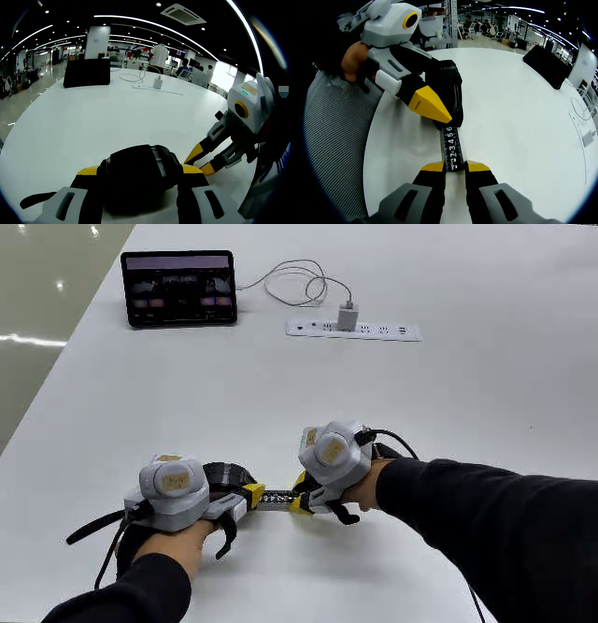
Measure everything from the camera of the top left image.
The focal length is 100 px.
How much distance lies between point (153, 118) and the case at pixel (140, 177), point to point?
The Euclidean distance from point (153, 118) to the case at pixel (140, 177) measures 22.4 cm.
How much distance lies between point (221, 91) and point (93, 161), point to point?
The Euclidean distance from point (221, 91) to point (93, 161) measures 600.6 cm.
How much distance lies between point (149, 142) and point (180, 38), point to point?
The Euclidean distance from point (149, 142) to point (180, 38) measures 583.4 cm.
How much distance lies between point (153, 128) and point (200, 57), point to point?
The Euclidean distance from point (153, 128) to point (200, 57) measures 768.3 cm.
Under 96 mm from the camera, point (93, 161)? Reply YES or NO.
NO
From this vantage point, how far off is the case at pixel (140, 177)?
Relative to the camera, the case at pixel (140, 177) sits at a depth of 5.9 cm.
